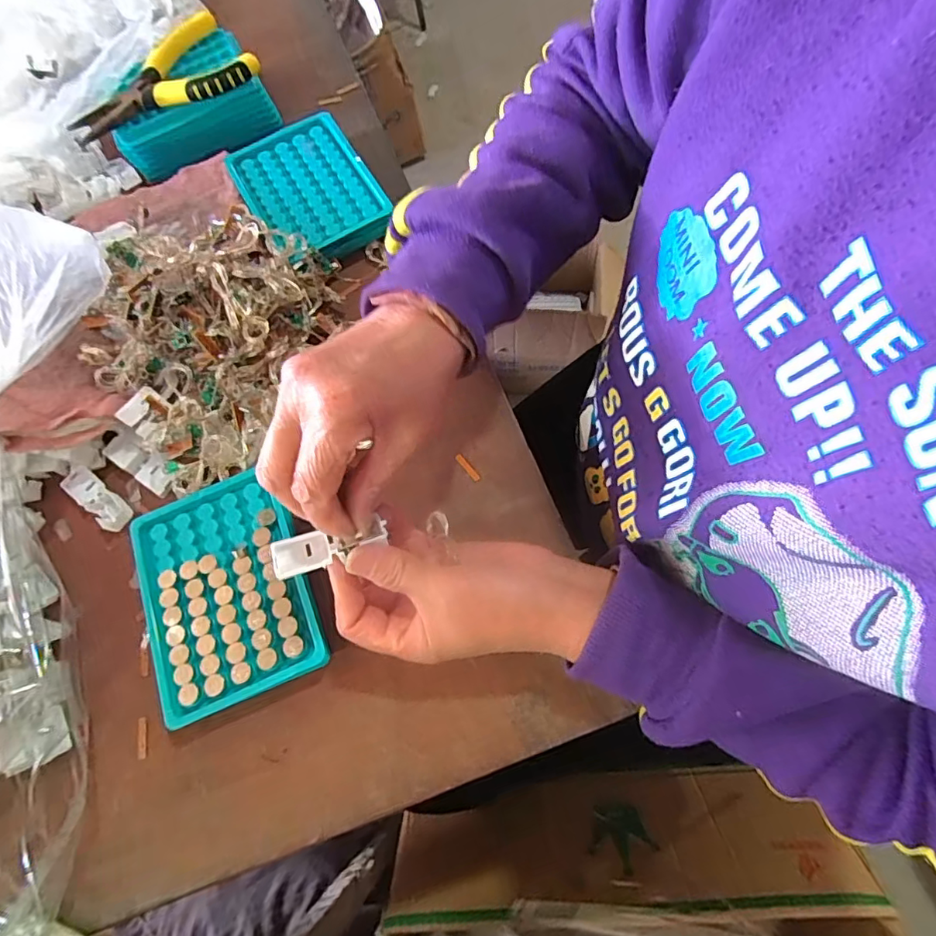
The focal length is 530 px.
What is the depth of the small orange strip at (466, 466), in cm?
33.9
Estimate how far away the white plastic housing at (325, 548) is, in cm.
26.2
